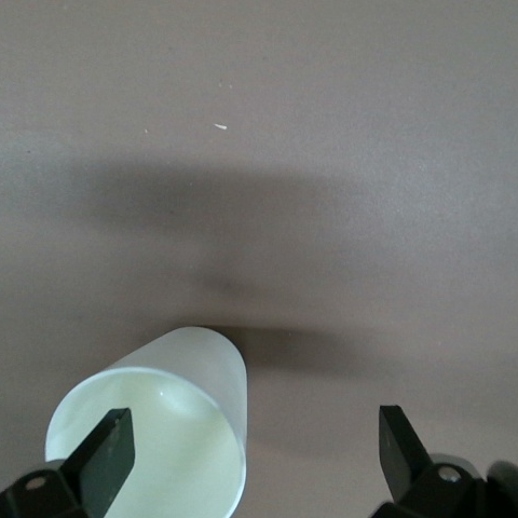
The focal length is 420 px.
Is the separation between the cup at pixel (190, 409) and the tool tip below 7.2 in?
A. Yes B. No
A.

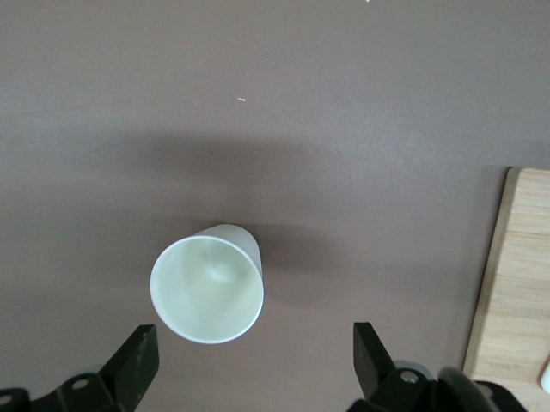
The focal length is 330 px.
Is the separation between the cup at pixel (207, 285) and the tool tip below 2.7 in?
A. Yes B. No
B.

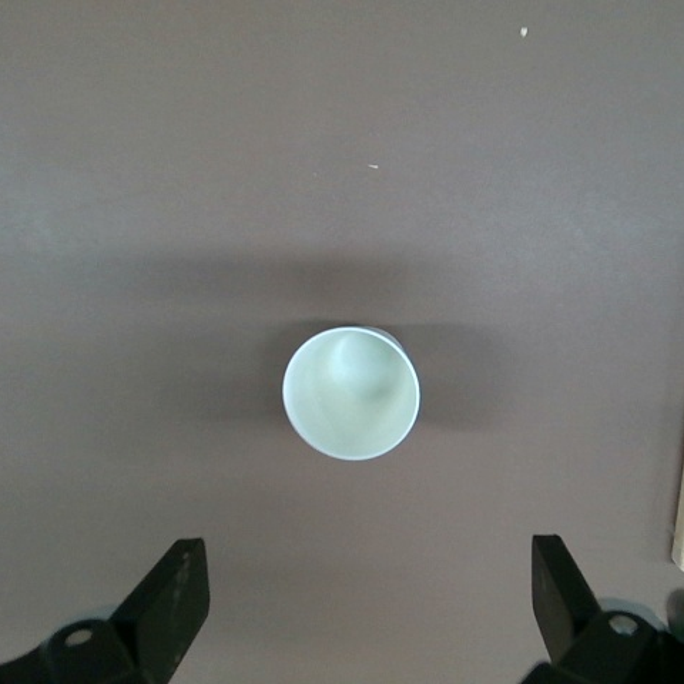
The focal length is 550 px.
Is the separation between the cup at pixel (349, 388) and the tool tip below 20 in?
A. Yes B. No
A.

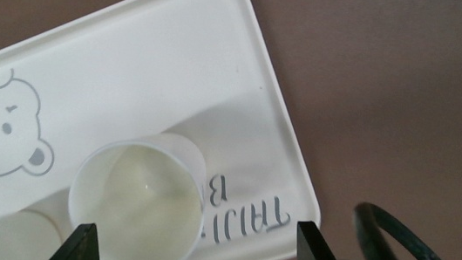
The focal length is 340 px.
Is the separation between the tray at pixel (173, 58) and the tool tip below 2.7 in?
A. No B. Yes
A.

